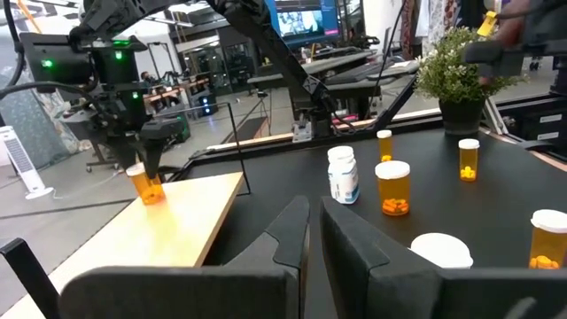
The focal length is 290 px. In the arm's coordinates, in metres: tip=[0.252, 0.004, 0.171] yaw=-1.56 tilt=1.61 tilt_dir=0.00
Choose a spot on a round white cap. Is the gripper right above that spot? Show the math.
Round white cap: pixel (439, 247)
Spot straight below the gripper: below the picture
Error right in the picture ≈ 0.088 m
Error up in the picture ≈ 0.085 m
Picture right, in the arm's axes = (cos(yaw), sin(yaw)) = (cos(-1.56), sin(-1.56)) = (0.011, -1.000)
Picture up, in the arm's axes = (-sin(yaw), cos(yaw)) = (1.000, 0.011)
Move = error right * picture right + error up * picture up = 0.088 * (0.011, -1.000) + 0.085 * (1.000, 0.011) = (0.086, -0.087) m
Goal = tip + move = (0.252, 0.004) + (0.086, -0.087) = (0.338, -0.083) m
Distance to move = sqrt(0.086^2 + (-0.087)^2) = 0.122 m
Lined up (within 0.02 m)? 0.122 >= 0.02, so no
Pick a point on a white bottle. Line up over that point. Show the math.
White bottle: pixel (343, 172)
Spot straight below the gripper: below the picture
Error right in the picture ≈ 0.054 m
Error up in the picture ≈ 0.312 m
Picture right, in the arm's axes = (cos(yaw), sin(yaw)) = (cos(-1.56), sin(-1.56)) = (0.011, -1.000)
Picture up, in the arm's axes = (-sin(yaw), cos(yaw)) = (1.000, 0.011)
Move = error right * picture right + error up * picture up = 0.054 * (0.011, -1.000) + 0.312 * (1.000, 0.011) = (0.313, -0.051) m
Goal = tip + move = (0.252, 0.004) + (0.313, -0.051) = (0.565, -0.047) m
Distance to move = sqrt(0.313^2 + (-0.051)^2) = 0.317 m
Already lined up (within 0.02 m)? 0.317 >= 0.02, so no
